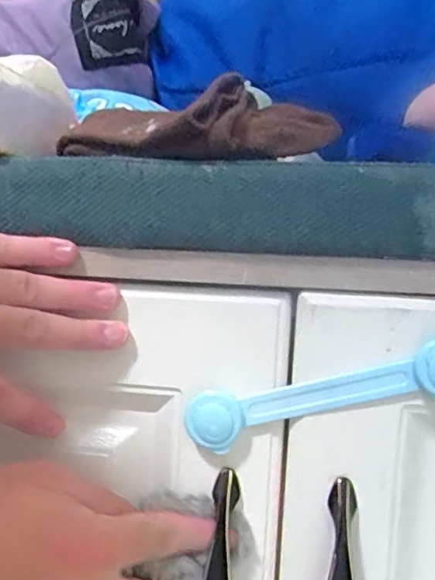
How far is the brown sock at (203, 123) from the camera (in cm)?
31.7
